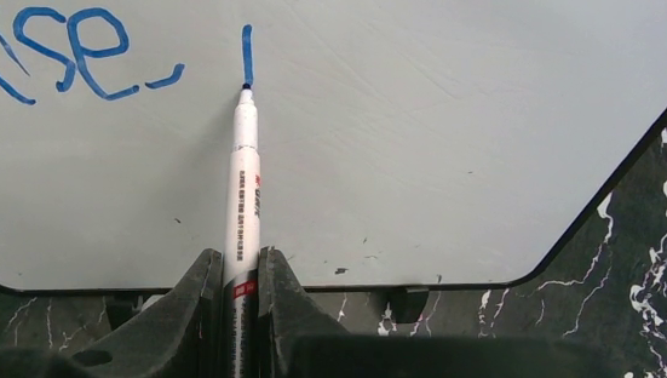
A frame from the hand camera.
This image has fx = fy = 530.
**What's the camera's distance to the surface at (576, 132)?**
0.225 m

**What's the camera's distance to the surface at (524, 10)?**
0.178 m

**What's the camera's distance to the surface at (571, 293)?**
0.359 m

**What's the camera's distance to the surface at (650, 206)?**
0.383 m

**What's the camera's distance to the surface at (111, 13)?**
0.155 m

